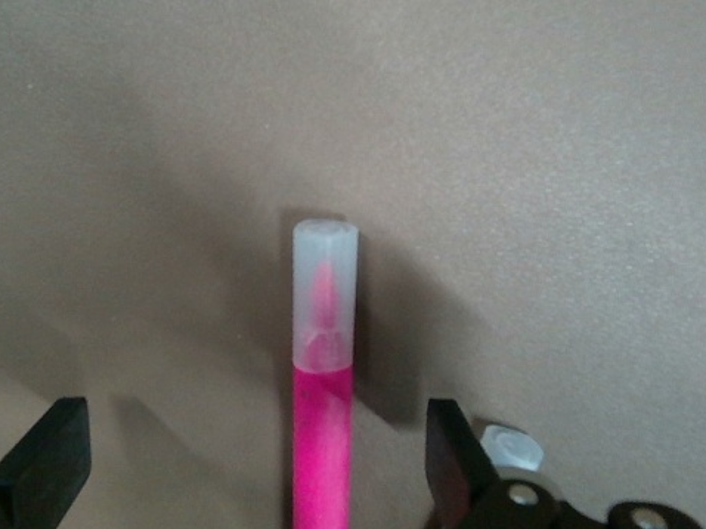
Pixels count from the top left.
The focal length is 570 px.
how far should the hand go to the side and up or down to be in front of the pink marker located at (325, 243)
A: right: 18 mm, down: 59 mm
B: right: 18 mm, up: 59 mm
B

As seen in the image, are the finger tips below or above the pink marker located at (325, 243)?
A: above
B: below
B

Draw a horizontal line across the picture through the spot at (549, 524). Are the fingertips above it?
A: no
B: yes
B

